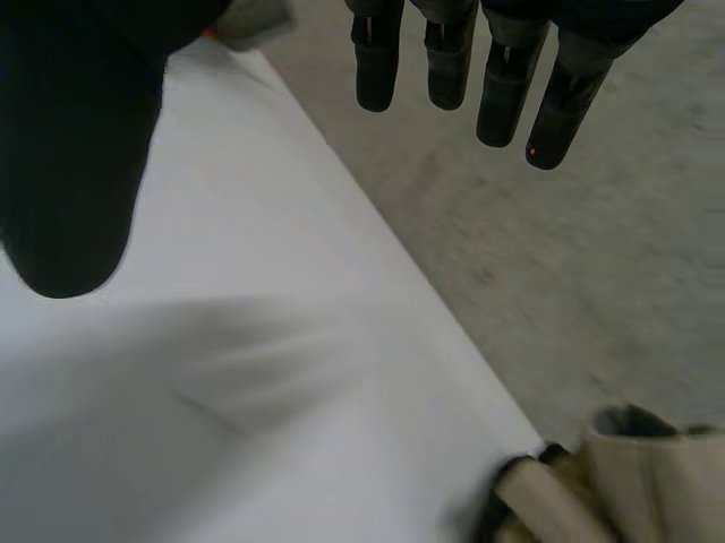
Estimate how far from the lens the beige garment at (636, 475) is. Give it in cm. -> Looks like 21.4 centimetres.
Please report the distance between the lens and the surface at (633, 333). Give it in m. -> Depth: 0.570 metres.
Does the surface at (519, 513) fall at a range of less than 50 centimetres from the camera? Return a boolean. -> true
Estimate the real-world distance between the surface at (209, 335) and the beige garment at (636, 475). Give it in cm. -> I get 22.7 centimetres.
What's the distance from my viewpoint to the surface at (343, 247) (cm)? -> About 48.6 centimetres from the camera.
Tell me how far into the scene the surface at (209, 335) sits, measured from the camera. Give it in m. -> Approximately 0.244 metres.
